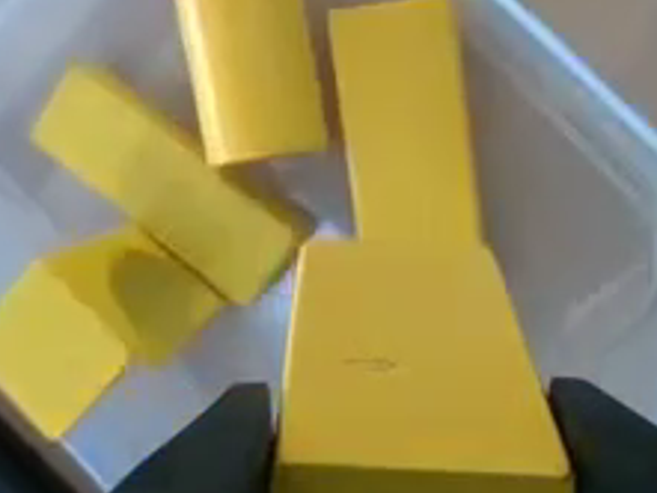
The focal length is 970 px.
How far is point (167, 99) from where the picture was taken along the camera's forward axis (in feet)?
0.847

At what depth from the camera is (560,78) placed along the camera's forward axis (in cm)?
23.5

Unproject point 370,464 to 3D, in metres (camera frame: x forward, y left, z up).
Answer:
(0.085, -0.004, -0.019)

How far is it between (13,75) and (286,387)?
7.81 inches

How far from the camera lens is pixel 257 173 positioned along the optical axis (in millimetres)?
253

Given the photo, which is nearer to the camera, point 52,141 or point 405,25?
point 405,25

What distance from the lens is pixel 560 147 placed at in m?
0.237

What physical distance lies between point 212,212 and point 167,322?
31mm

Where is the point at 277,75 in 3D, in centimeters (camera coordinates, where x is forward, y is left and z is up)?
(22.3, 1.2, 3.9)

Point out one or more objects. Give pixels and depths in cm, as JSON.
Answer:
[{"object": "yellow block", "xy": [411, 423], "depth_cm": 9.3}]

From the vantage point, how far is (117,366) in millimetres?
201

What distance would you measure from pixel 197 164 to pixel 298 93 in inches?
1.29

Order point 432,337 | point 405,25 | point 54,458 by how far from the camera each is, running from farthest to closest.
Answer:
point 54,458 > point 405,25 > point 432,337

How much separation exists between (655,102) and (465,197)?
0.170 ft

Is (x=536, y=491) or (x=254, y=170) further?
(x=254, y=170)

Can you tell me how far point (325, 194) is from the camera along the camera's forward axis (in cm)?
25.1

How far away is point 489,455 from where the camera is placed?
8.8cm

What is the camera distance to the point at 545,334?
0.244m
